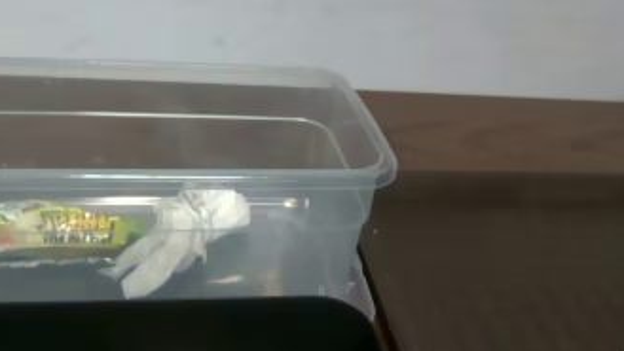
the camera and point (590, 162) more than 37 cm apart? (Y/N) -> Y.
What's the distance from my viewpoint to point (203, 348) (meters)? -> 0.287 m.
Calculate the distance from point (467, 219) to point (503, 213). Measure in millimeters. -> 32 mm.
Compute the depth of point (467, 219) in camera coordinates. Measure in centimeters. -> 43.9 cm.
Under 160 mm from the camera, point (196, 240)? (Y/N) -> N.
